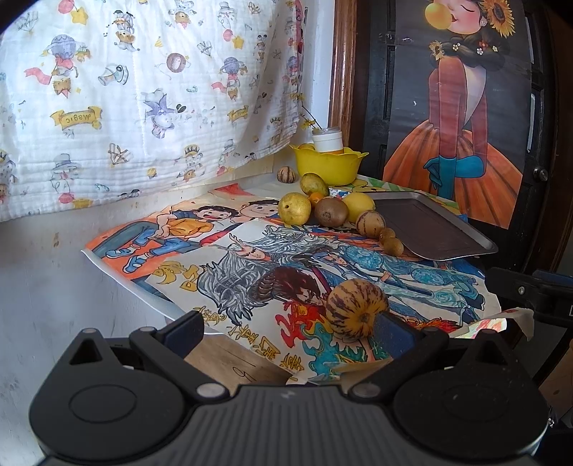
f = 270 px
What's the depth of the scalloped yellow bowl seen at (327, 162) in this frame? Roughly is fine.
0.64 metres or so.

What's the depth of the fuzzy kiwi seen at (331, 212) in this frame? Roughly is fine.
0.42 metres or so.

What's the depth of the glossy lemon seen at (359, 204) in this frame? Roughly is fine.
0.45 metres or so.

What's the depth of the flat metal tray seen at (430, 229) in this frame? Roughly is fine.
0.46 metres or so.

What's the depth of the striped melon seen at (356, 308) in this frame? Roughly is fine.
0.20 metres or so.

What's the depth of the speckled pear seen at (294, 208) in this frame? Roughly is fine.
0.40 metres or so.

